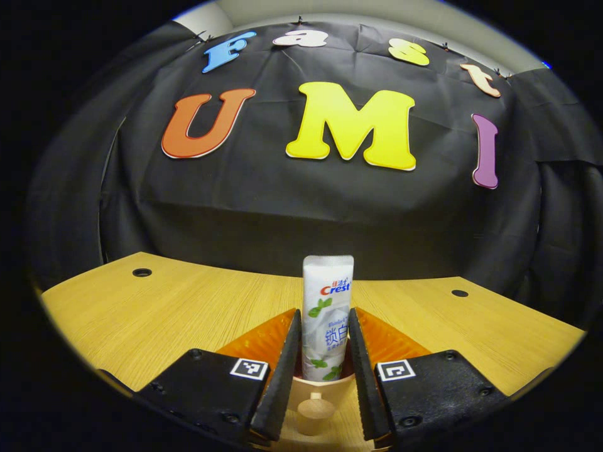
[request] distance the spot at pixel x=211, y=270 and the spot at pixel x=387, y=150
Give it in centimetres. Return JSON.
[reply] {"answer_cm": 56.9}
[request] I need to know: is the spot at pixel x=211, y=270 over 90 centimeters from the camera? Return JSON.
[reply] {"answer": false}
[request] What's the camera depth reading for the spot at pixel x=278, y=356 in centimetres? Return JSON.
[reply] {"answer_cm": 8.4}
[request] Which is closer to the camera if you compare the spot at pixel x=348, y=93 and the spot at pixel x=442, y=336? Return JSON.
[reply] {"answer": "spot at pixel x=442, y=336"}
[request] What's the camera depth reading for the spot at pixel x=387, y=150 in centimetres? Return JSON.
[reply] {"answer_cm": 45.7}
